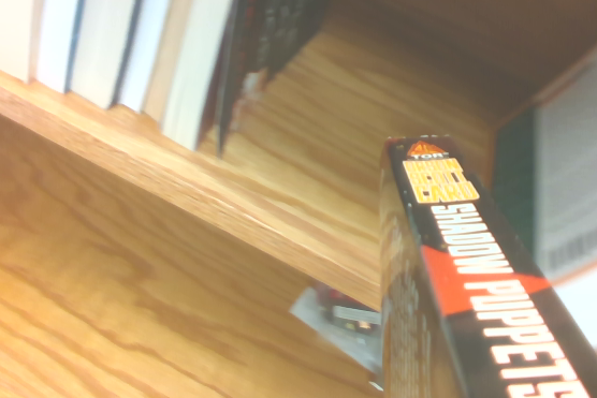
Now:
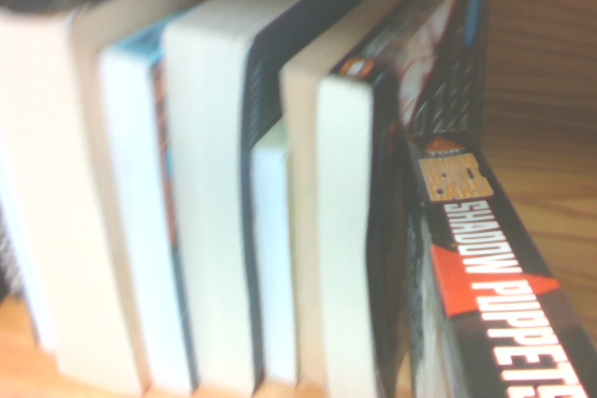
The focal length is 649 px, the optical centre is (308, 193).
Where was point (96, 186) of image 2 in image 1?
out of view
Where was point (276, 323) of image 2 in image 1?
[138, 66]
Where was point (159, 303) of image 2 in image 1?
[60, 23]
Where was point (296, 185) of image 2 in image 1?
out of view
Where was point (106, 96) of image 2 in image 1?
out of view
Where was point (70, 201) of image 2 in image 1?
out of view
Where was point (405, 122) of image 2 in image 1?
out of view
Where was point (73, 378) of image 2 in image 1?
out of view
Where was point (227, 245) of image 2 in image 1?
out of view
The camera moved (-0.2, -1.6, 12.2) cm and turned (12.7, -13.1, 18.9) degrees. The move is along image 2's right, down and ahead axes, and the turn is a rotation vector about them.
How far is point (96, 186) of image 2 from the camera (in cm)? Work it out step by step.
Match in image 1: out of view, so can't triangulate
Estimated depth ≈ 20.1 cm
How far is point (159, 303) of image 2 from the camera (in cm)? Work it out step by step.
Match in image 1: (60, 23)
Lens distortion: small
With the camera's turn undone = (60, 23) rotated by (-12.7, 13.1, -18.9) degrees = (205, 233)
Shift in y = 233 - 303 = -70 px
Pixels from centre = 233 - 193 = 40 px
Depth = (focal length · move down - pixels from centre · move ahead) / shift = (649 · (-1.6) - 40 · 12.2) / (-70) = (-1038.4 - 488) / (-70) = -1526.4 / (-70) = 21.8 cm
